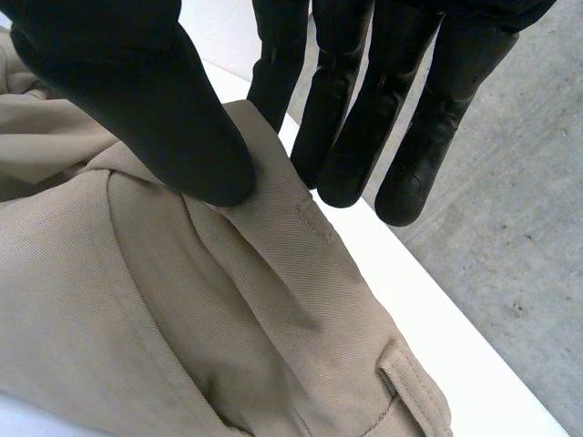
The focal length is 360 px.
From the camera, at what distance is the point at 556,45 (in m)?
0.573

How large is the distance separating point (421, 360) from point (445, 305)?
160 mm

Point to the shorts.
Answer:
(182,309)

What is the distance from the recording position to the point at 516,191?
0.596 metres

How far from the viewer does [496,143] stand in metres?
0.620

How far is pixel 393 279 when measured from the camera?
1.971ft

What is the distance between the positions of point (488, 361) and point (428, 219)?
26.0 cm

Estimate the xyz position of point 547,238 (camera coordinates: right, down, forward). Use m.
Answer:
(0.411, 0.036, 0.565)

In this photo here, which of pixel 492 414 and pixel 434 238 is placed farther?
pixel 434 238

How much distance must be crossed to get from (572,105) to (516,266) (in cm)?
26.8

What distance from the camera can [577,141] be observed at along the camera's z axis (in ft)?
1.800

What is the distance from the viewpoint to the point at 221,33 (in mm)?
820

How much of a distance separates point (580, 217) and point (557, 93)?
0.659 feet

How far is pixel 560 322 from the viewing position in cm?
54.8

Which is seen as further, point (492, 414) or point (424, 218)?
point (424, 218)

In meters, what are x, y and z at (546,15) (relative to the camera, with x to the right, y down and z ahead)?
(0.424, -0.328, 0.585)

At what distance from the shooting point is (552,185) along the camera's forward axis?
1.854 feet
